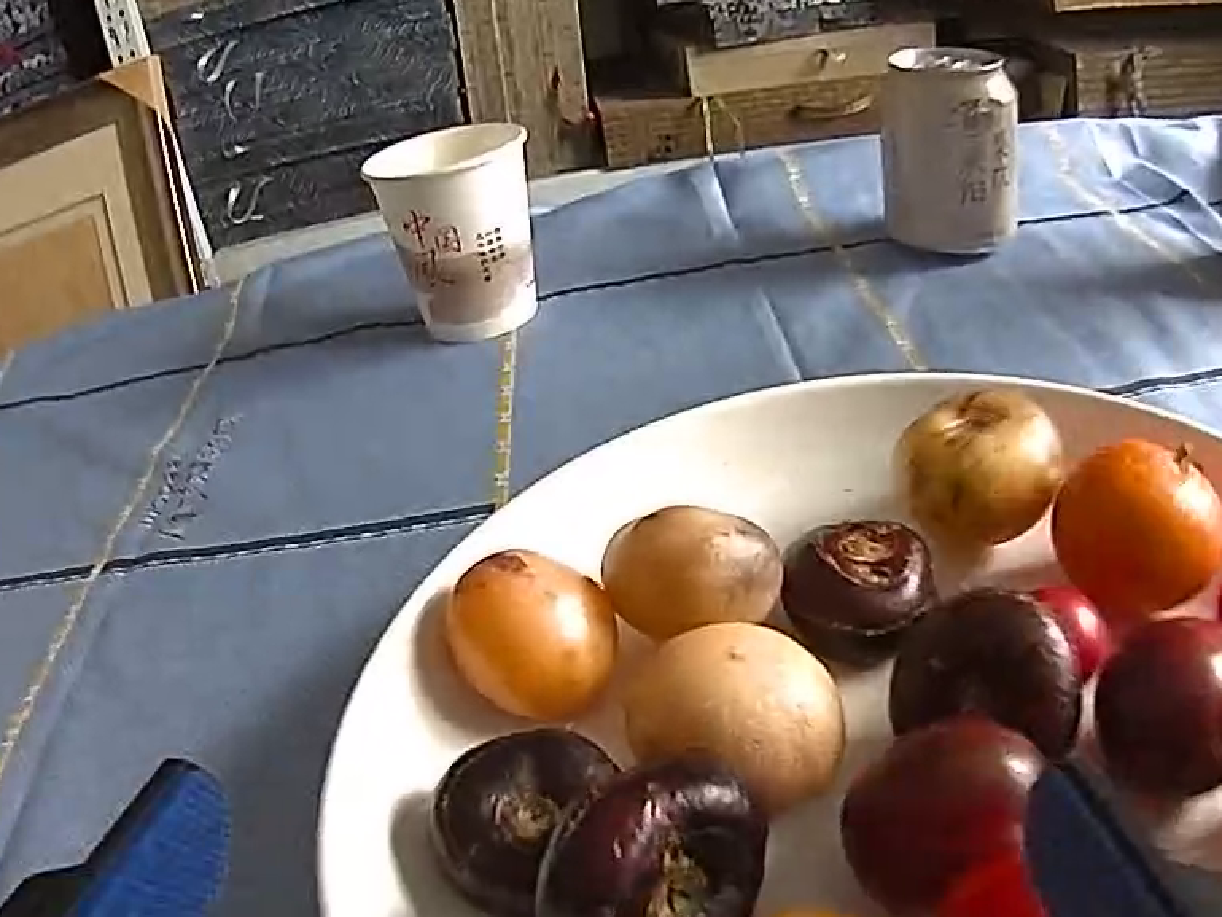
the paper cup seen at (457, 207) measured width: 0.058 m
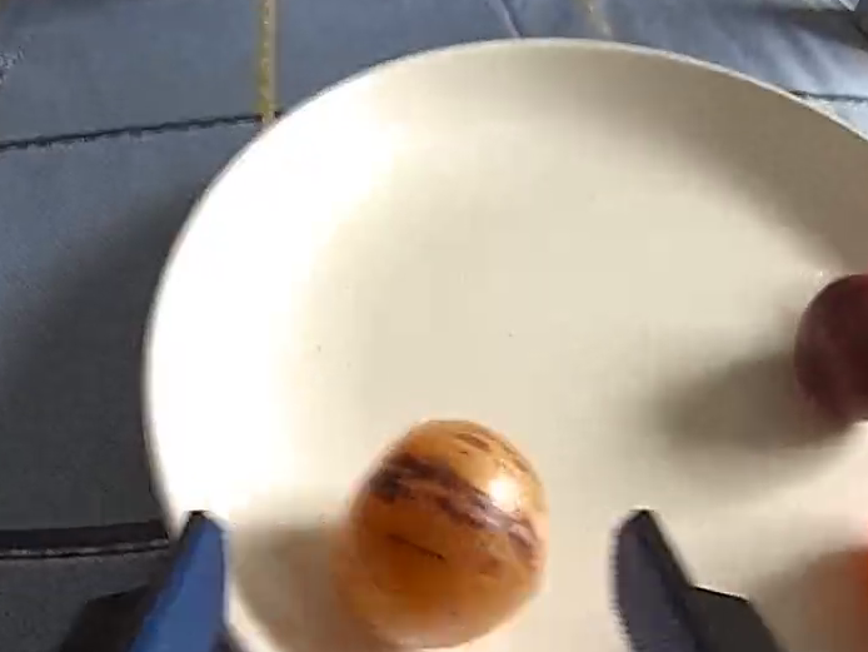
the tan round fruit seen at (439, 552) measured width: 0.040 m
